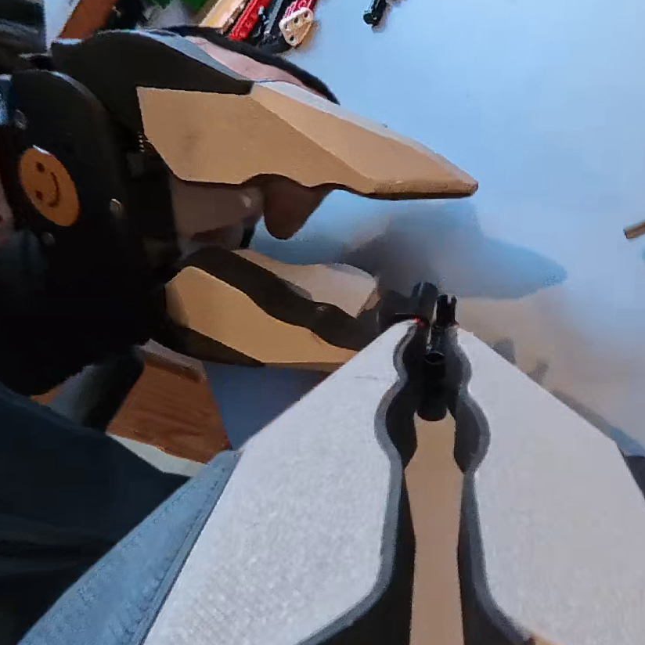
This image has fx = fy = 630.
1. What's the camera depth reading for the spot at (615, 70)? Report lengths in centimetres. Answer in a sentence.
The estimated depth of the spot at (615, 70) from the camera is 22.4 centimeters.
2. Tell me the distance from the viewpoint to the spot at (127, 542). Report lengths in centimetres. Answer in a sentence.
In camera coordinates, the spot at (127, 542) has a depth of 8.4 centimeters.
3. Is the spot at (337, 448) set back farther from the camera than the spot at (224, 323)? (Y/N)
N
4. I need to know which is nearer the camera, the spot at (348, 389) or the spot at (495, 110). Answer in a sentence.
Between the spot at (348, 389) and the spot at (495, 110), the lens is nearest to the spot at (348, 389).
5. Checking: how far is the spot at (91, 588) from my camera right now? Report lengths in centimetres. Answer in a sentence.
The camera sees the spot at (91, 588) at a depth of 7.7 centimeters.
